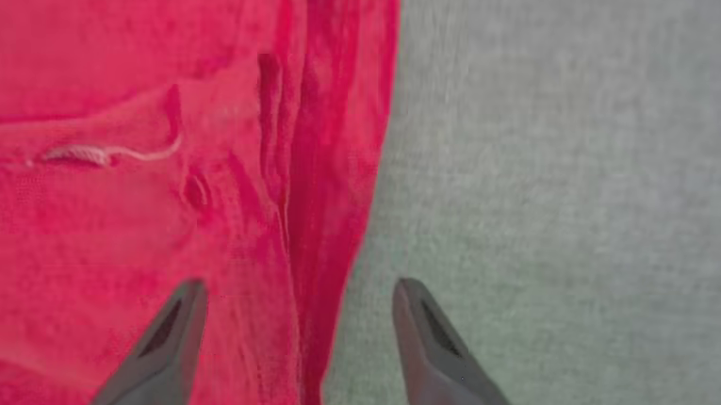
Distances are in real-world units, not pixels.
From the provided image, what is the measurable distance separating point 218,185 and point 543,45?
0.094 m

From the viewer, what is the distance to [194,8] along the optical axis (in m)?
0.128

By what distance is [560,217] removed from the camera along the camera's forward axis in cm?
12.7

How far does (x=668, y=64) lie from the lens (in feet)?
0.423

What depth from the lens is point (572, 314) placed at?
127 millimetres

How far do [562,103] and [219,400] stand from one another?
0.123 m

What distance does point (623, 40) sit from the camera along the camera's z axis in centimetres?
12.9

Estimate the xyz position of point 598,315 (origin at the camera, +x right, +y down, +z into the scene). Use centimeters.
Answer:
(5.9, 2.9, 12.6)

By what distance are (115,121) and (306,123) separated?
61mm

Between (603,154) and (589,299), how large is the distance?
0.121 ft

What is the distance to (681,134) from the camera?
5.03 inches

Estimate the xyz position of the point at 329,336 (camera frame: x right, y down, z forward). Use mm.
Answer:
(-9, 37, 128)

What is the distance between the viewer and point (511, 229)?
0.127 metres

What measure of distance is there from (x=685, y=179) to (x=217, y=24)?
12.8cm

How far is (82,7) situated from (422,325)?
0.135 meters

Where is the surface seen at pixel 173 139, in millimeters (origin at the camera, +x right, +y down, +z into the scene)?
(-55, -18, 129)

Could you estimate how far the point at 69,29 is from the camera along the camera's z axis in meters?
0.132

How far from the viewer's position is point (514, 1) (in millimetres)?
130
